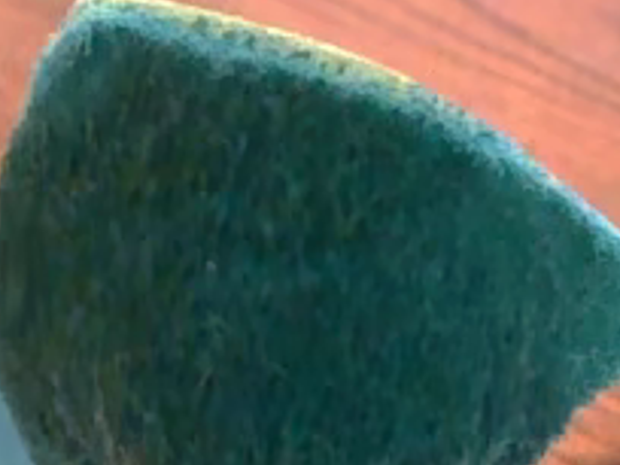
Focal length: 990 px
Prompt: Tell me how far into the scene pixel 141,420 sits, measured from the camera. (in metres)
Response: Approximately 0.076 m.

Prompt: Estimate the camera's range to pixel 162,378. (in metres)
Response: Approximately 0.076 m.

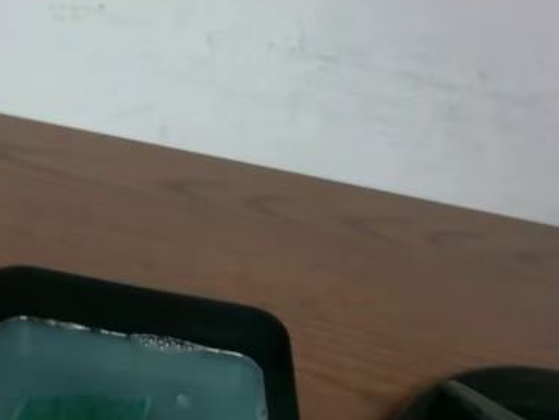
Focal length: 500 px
Prompt: Tell me how far into the scene pixel 472,288 sits, measured from the camera. (in metres)
Response: Approximately 0.498 m.

Prompt: Estimate the camera's range to pixel 343,362. (in metres)
Response: Approximately 0.358 m.

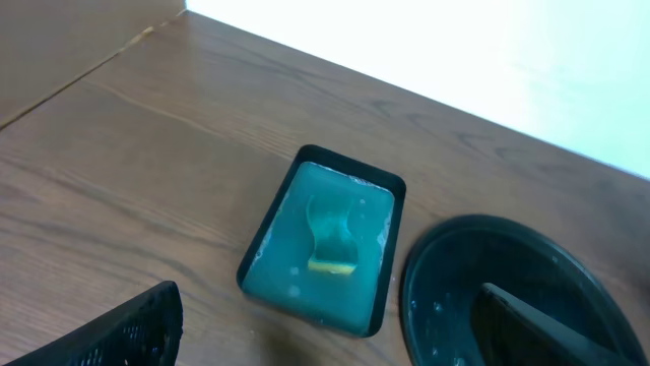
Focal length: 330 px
Prompt: Tell me how far into the scene pixel 371,97 sits, measured from the camera. (in metres)
Response: Approximately 0.744 m.

Prompt: Estimate the camera's range to pixel 475,219. (in metres)
Response: Approximately 0.562 m.

